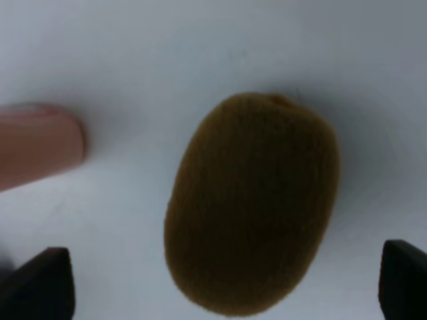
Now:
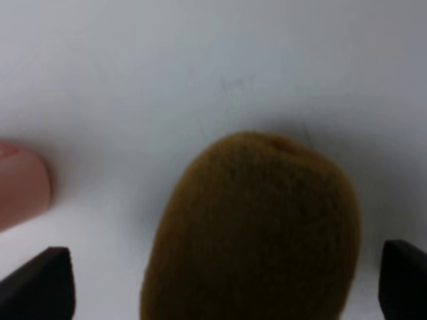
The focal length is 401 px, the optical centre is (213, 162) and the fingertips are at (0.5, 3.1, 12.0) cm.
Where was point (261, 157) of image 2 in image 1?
[263, 106]
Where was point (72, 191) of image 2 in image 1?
[103, 147]
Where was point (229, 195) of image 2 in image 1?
[237, 136]
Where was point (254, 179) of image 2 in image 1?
[257, 123]
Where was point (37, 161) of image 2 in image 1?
[73, 121]
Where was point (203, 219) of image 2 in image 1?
[217, 155]
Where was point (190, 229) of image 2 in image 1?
[206, 165]
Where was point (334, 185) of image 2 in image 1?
[319, 129]
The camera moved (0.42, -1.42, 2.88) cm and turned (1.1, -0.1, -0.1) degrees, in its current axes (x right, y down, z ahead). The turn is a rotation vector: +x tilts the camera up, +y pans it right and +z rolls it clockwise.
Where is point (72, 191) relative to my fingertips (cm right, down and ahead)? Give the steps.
In image 1: (103, 147)
Lens distortion: small
Without the rotation = (103, 147) rotated by (-1.1, 0.1, 0.1) degrees = (104, 155)
Shift in y = 155 - 191 = -36 px
Pixels from centre = 155 - 162 = -7 px
Depth = (focal length · move down - pixels from centre · move ahead) / shift = (401 · (-1.42) - (-7) · 2.88) / (-36) = (-569.42 - (-20.16)) / (-36) = -549.26 / (-36) = 15.3 cm
Right of the camera = (x - centre x) · depth / focal length = (72 - 213) · 15.3 / 401 = -5.4 cm
Down from the camera = (y - centre y) · depth / focal length = (191 - 162) · 15.3 / 401 = 1.1 cm
Offset = (right, down, depth) - fingertips = (-5.4, 1.1, 15.3) - (0.5, 3.1, 12.0) = (-5.9, -2.0, 3.3) cm
Between the fingers? no
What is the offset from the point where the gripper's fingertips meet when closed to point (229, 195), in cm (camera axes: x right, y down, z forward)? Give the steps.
In image 1: (237, 136)
Lens distortion: small
Without the rotation = (237, 136) rotated by (-1.1, 0.1, 0.1) degrees = (238, 144)
Shift in y = 144 - 195 = -51 px
Pixels from centre = 144 - 162 = -18 px
Depth = (focal length · move down - pixels from centre · move ahead) / shift = (401 · (-1.42) - (-18) · 2.88) / (-51) = (-569.42 - (-51.84)) / (-51) = -517.58 / (-51) = 10.1 cm
Right of the camera = (x - centre x) · depth / focal length = (229 - 213) · 10.1 / 401 = 0.4 cm
Down from the camera = (y - centre y) · depth / focal length = (195 - 162) · 10.1 / 401 = 0.8 cm
Offset = (right, down, depth) - fingertips = (0.4, 0.8, 10.1) - (0.5, 3.1, 12.0) = (-0.1, -2.3, -1.9) cm
Between the fingers? no
